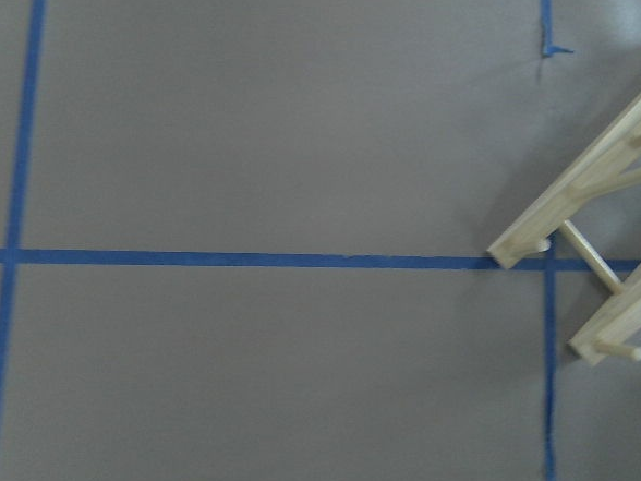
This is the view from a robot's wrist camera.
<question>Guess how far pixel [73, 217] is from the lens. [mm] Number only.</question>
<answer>363</answer>
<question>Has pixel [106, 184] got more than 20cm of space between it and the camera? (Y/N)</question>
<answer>Y</answer>
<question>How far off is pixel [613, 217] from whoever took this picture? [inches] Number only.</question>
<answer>16.3</answer>
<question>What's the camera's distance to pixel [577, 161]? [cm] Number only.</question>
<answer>40.5</answer>
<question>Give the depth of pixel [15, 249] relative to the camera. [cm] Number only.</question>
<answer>35.6</answer>
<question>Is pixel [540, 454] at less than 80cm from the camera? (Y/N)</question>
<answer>Y</answer>
